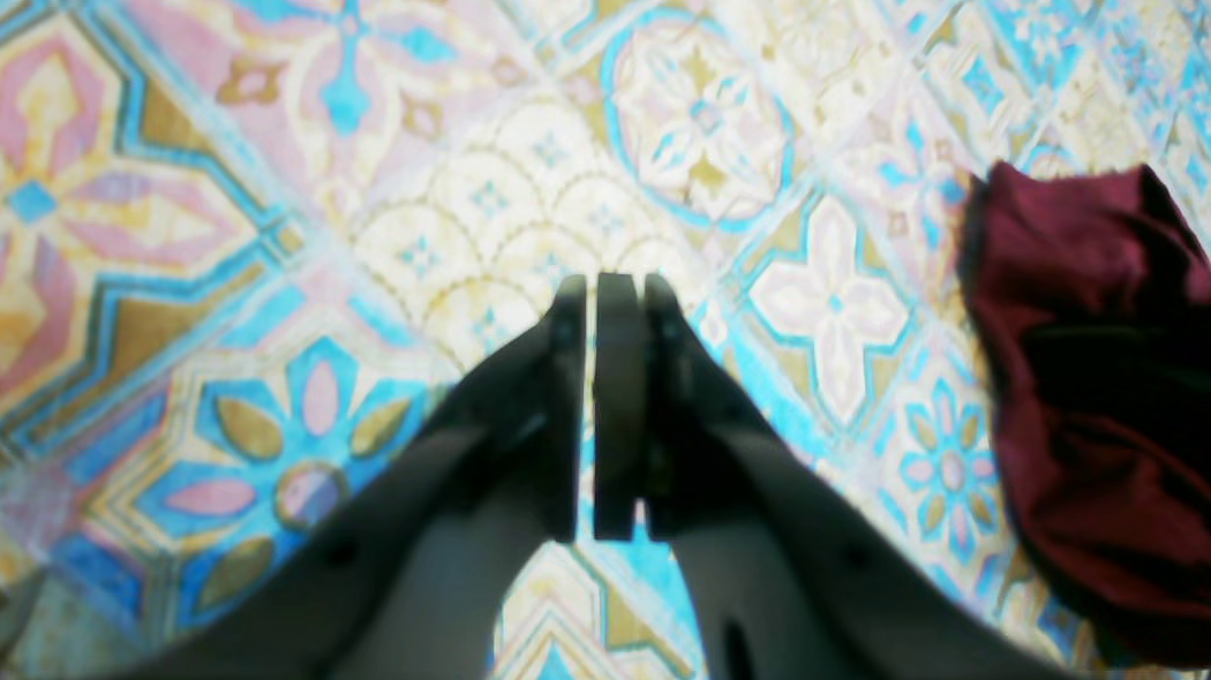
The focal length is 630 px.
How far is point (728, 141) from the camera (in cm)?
23.7
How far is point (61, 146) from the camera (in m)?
0.142
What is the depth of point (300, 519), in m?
0.150
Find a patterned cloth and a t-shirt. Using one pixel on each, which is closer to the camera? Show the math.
Patterned cloth: pixel (210, 165), depth ≈ 15.6 cm
T-shirt: pixel (1111, 395), depth ≈ 29.2 cm
Compare the depths: 15.6 < 29.2
Answer: patterned cloth
